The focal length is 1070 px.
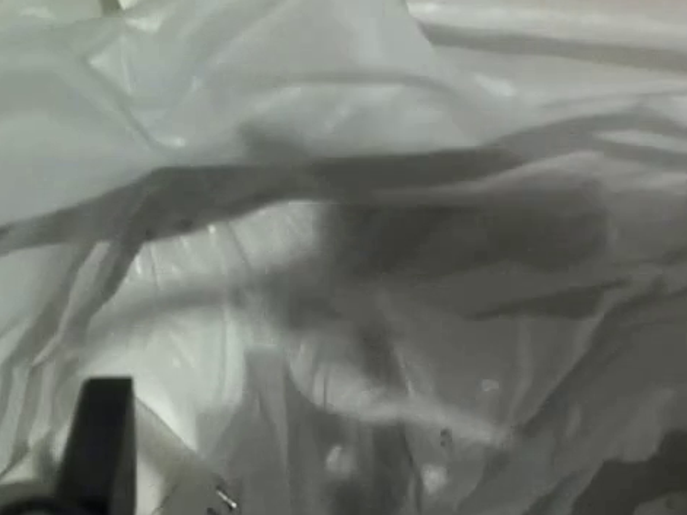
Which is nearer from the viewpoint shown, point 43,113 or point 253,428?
point 43,113

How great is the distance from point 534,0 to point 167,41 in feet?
0.193

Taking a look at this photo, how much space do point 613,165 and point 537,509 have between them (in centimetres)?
8.0

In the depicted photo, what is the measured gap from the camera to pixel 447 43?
6.67 inches

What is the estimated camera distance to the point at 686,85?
17.9 cm

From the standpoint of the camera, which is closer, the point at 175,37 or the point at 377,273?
the point at 175,37

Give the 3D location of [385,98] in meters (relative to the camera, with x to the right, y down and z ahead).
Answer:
(0.006, -0.024, 0.165)

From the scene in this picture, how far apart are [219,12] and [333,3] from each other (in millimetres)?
18

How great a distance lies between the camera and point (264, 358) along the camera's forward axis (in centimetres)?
24.3

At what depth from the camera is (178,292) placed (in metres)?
0.239

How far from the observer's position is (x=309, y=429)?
0.809 feet

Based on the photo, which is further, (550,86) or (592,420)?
(592,420)

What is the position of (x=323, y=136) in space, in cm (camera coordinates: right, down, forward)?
(-0.3, -1.9, 16.7)

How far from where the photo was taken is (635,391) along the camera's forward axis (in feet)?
0.780

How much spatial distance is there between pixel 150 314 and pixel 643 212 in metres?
0.108

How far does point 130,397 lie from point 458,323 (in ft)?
0.354

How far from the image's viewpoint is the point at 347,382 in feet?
0.798

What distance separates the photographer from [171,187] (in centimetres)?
22.5

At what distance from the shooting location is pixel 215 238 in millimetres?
236

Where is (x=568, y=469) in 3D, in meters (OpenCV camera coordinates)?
(0.049, 0.047, 0.244)

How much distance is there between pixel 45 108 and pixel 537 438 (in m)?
0.133
